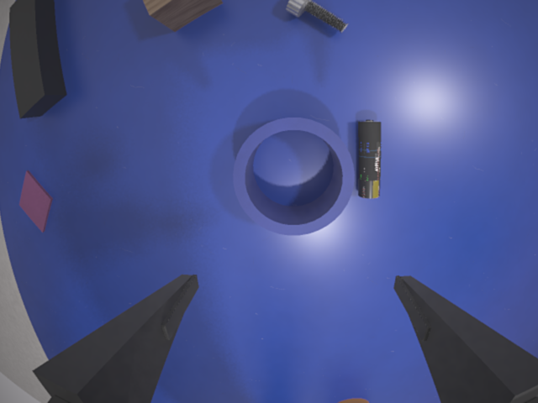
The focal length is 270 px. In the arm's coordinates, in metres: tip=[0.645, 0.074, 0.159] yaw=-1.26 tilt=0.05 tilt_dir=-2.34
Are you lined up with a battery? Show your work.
Battery: at (369, 159)
Where the gripper would land: (293, 181)
Gap right in the image ≈ 0.067 m
Gap up in the image ≈ 0.025 m
Image right, in the arm's axes = (cos(yaw), sin(yaw)) = (cos(-1.26), sin(-1.26)) = (0.306, -0.952)
Image up, in the arm's axes = (-sin(yaw), cos(yaw)) = (0.952, 0.306)
Move = gap right × image right + gap up × image up = 0.067 × (0.306, -0.952) + 0.025 × (0.952, 0.306) = (0.044, -0.056) m
Goal = tip + move = (0.645, 0.074) + (0.044, -0.056) = (0.689, 0.018) m
Length of the move = √(0.044² + (-0.056)²) = 0.071 m
Lined up (within 0.02 m)? 0.071 ≥ 0.02, so no
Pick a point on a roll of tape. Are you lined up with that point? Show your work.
Roll of tape: at (298, 214)
Where the gripper would land: (293, 181)
Gap right in the image ≈ 0.005 m
Gap up in the image ≈ -0.025 m
Image right, in the arm's axes = (cos(yaw), sin(yaw)) = (cos(-1.26), sin(-1.26)) = (0.306, -0.952)
Image up, in the arm's axes = (-sin(yaw), cos(yaw)) = (0.952, 0.306)
Move = gap right × image right + gap up × image up = 0.005 × (0.306, -0.952) + (-0.025) × (0.952, 0.306) = (-0.022, -0.012) m
Goal = tip + move = (0.645, 0.074) + (-0.022, -0.012) = (0.623, 0.062) m
Length of the move = √((-0.022)² + (-0.012)²) = 0.025 m
Lined up (within 0.02 m)? 0.025 ≥ 0.02, so no
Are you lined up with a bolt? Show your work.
Bolt: at (317, 11)
Where the gripper would land: (293, 181)
Gap right in the image ≈ 0.020 m
Gap up in the image ≈ 0.156 m
Image right, in the arm's axes = (cos(yaw), sin(yaw)) = (cos(-1.26), sin(-1.26)) = (0.306, -0.952)
Image up, in the arm's axes = (-sin(yaw), cos(yaw)) = (0.952, 0.306)
Move = gap right × image right + gap up × image up = 0.020 × (0.306, -0.952) + 0.156 × (0.952, 0.306) = (0.155, 0.029) m
Goal = tip + move = (0.645, 0.074) + (0.155, 0.029) = (0.800, 0.103) m
Length of the move = √(0.155² + 0.029²) = 0.158 m
Lined up (within 0.02 m)? 0.158 ≥ 0.02, so no
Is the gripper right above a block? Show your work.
Block: at (40, 59)
Where the gripper would land: (293, 181)
Gap right in the image ≈ -0.277 m
Gap up in the image ≈ 0.153 m
Image right, in the arm's axes = (cos(yaw), sin(yaw)) = (cos(-1.26), sin(-1.26)) = (0.306, -0.952)
Image up, in the arm's axes = (-sin(yaw), cos(yaw)) = (0.952, 0.306)
Move = gap right × image right + gap up × image up = -0.277 × (0.306, -0.952) + 0.153 × (0.952, 0.306) = (0.061, 0.311) m
Goal = tip + move = (0.645, 0.074) + (0.061, 0.311) = (0.706, 0.385) m
Length of the move = √(0.061² + 0.311²) = 0.317 m
Lined up (within 0.02 m)? 0.317 ≥ 0.02, so no
